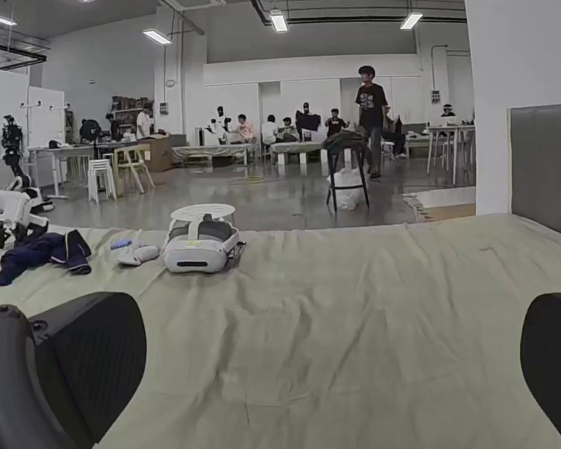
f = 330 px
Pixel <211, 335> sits 22.0 inches from the camera.
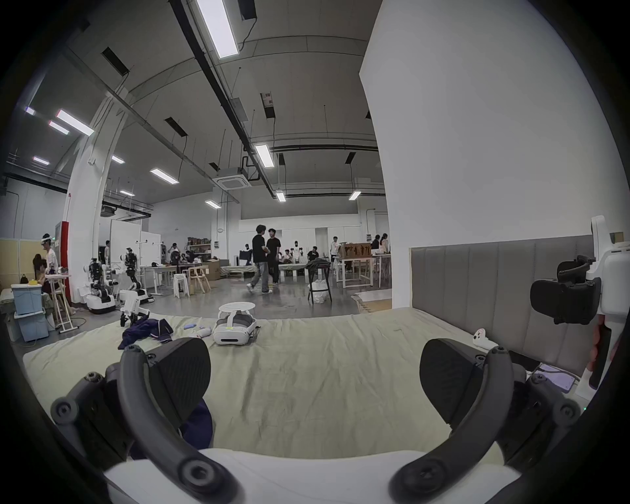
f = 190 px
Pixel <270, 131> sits 206.9 inches from the camera.
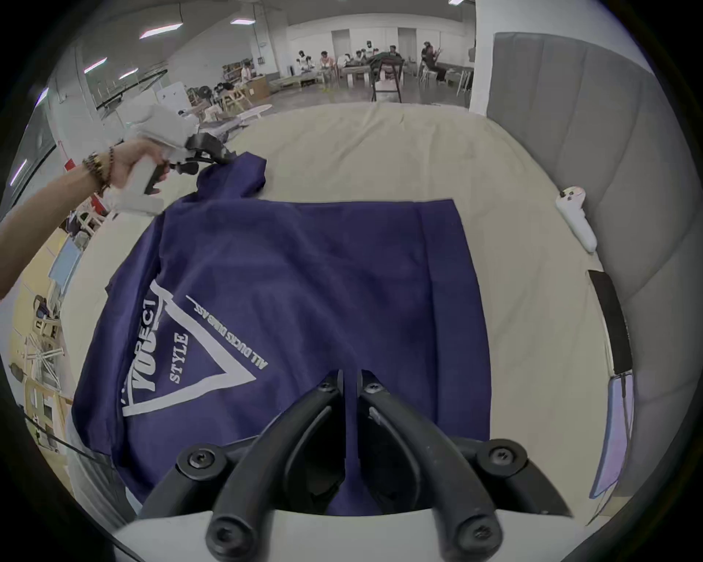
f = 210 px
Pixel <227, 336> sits 6.9 inches from the camera.
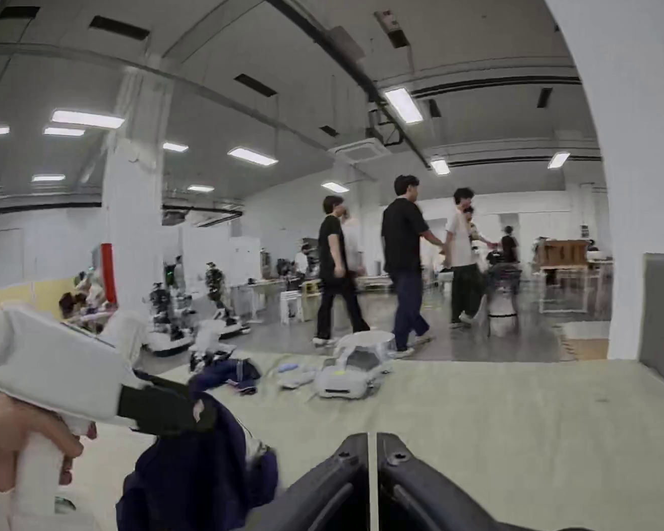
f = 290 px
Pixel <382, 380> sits 33.9 inches from the camera.
